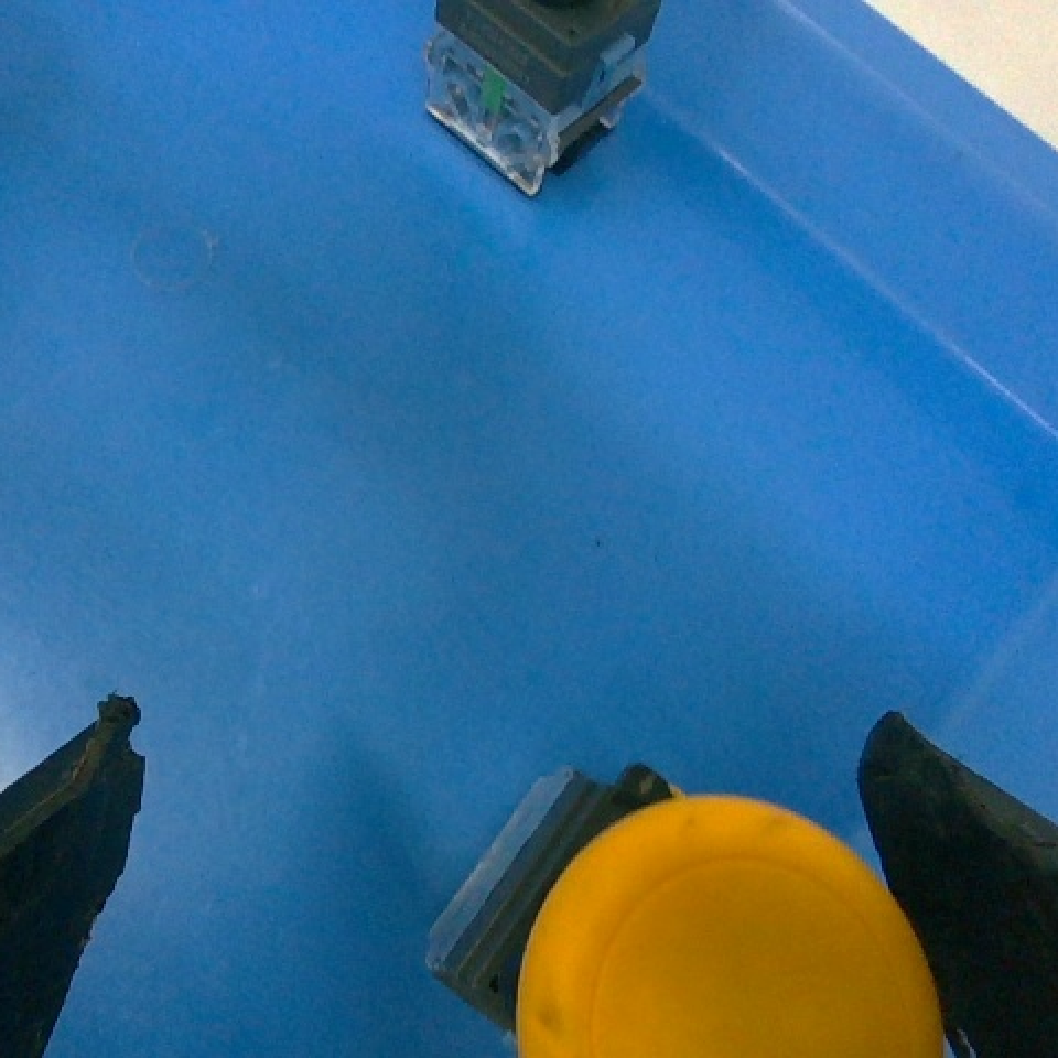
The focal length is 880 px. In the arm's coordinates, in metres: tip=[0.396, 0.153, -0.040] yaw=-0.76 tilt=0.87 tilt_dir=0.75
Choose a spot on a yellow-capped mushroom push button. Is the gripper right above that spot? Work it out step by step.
Yellow-capped mushroom push button: pixel (728, 926)
Going straight down, the gripper lands at: (448, 780)
Error right in the picture ≈ 0.017 m
Error up in the picture ≈ -0.017 m
Picture right, in the arm's axes = (cos(yaw), sin(yaw)) = (cos(-0.76), sin(-0.76)) = (0.725, -0.689)
Picture up, in the arm's axes = (-sin(yaw), cos(yaw)) = (0.689, 0.725)
Move = error right × picture right + error up × picture up = 0.017 × (0.725, -0.689) + (-0.017) × (0.689, 0.725) = (0.001, -0.024) m
Goal = tip + move = (0.396, 0.153) + (0.001, -0.024) = (0.397, 0.129) m
Distance to move = √(0.001² + (-0.024)²) = 0.024 m
Lined up (within 0.02 m)? 0.024 ≥ 0.02, so no
